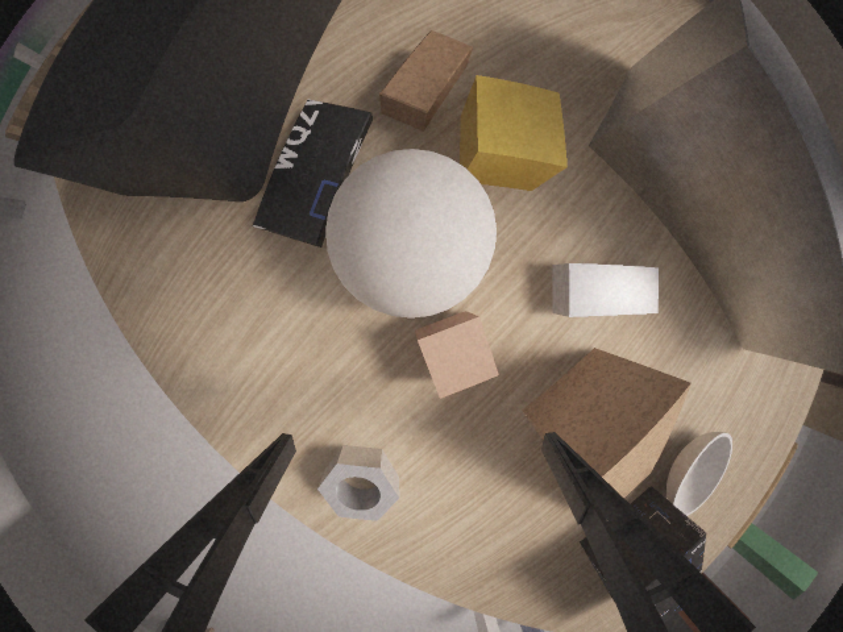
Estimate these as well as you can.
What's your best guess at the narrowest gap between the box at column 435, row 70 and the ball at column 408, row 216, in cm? Approx. 3.1 centimetres.
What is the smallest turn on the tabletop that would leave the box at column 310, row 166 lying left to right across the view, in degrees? Approx. 71°.
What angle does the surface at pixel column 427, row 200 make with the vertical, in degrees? Approx. 80°.
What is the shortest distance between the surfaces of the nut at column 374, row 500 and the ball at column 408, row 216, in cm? Approx. 8.0 centimetres.
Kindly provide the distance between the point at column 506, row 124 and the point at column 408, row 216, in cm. Approx. 6.9 centimetres.
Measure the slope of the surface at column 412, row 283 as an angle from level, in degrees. Approx. 37°.
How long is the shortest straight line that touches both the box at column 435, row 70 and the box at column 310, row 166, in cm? Approx. 0.6 centimetres.
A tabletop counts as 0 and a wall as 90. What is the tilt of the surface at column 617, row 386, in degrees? Approx. 90°.
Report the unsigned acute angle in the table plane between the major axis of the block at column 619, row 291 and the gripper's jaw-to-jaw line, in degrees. Approx. 1°.
